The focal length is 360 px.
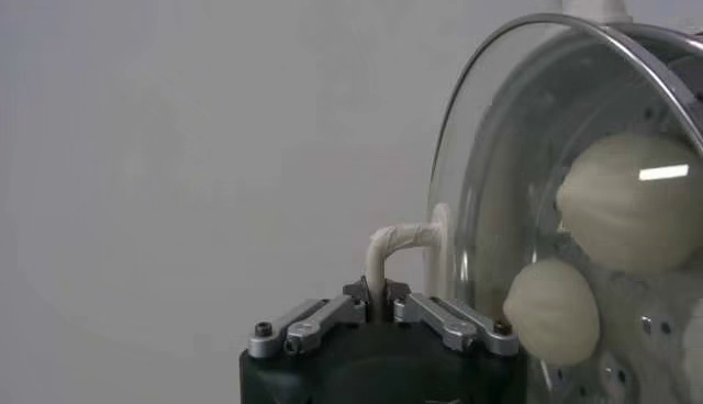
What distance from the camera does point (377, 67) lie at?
511mm

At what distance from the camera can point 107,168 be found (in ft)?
1.544

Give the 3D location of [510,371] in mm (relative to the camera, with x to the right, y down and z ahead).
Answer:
(61, 65, 140)

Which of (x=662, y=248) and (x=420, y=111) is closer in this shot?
(x=662, y=248)

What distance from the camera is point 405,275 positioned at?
0.512m

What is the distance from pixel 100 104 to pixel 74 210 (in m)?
0.141

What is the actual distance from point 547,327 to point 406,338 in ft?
0.416

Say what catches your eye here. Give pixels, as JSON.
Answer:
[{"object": "glass", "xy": [500, 165]}]

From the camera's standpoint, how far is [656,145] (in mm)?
178

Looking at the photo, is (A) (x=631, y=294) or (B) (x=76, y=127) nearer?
(A) (x=631, y=294)

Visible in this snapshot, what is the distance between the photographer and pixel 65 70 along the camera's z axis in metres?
0.462

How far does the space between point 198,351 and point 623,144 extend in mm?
512

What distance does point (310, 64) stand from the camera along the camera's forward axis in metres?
0.503

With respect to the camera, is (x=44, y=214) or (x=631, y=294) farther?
(x=44, y=214)

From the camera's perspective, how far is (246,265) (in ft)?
1.607

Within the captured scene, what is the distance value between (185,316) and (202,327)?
0.090 ft

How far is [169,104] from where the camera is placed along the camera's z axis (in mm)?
483

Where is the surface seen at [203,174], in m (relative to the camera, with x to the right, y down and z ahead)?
(-0.202, -0.040, 0.487)
